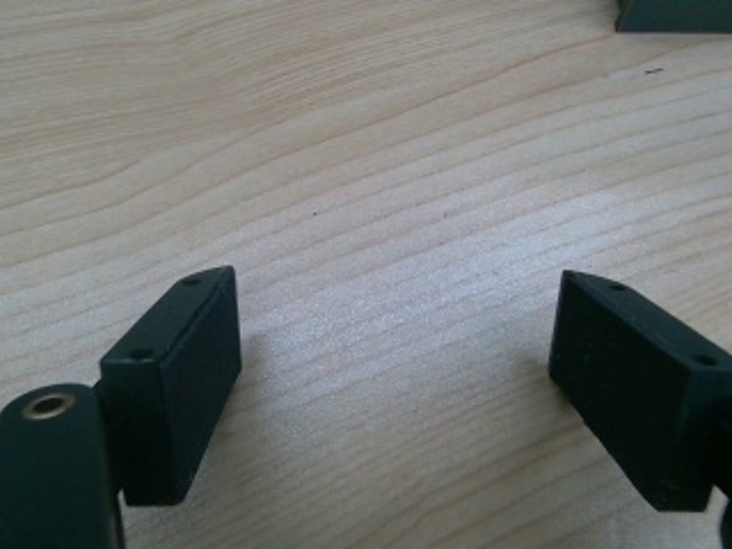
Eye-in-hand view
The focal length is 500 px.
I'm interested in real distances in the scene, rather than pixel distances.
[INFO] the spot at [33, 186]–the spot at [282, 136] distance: 69 mm
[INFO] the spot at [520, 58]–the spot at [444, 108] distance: 35 mm
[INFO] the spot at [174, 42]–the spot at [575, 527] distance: 174 mm
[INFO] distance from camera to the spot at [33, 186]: 130 mm
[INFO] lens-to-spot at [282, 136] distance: 141 mm
